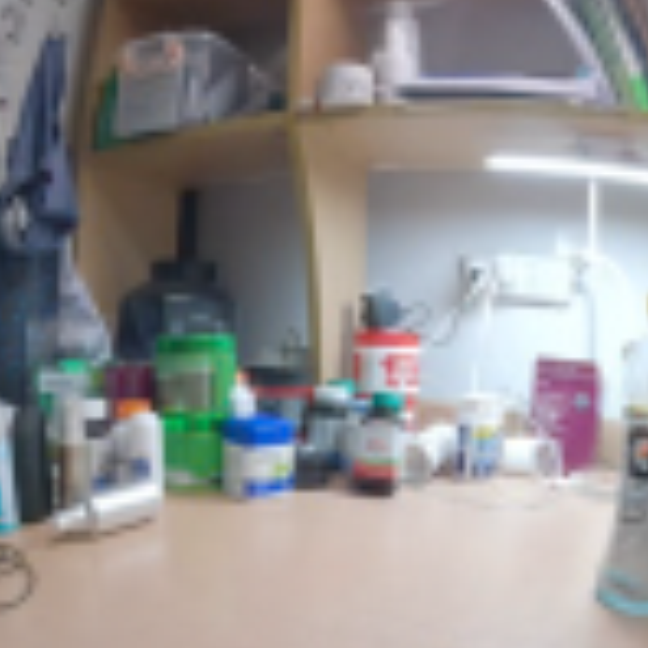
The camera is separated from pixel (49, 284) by 75 cm.
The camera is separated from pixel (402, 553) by 47 cm.
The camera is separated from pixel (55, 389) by 64 cm.
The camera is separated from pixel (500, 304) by 98 cm.
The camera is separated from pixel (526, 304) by 96 cm.
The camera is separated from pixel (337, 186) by 83 cm.
